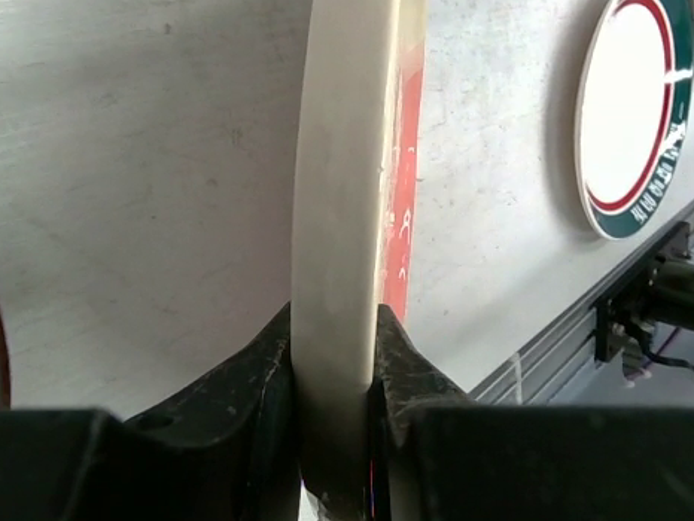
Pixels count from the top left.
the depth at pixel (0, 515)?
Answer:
3.1 centimetres
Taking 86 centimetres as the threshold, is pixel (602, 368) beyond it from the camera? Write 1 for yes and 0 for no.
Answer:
0
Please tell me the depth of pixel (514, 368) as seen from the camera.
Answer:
42.5 centimetres
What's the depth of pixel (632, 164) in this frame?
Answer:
47.3 centimetres
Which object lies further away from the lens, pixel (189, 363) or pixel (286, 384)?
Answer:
Pixel (189, 363)
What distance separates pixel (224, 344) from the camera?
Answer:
24.3 centimetres
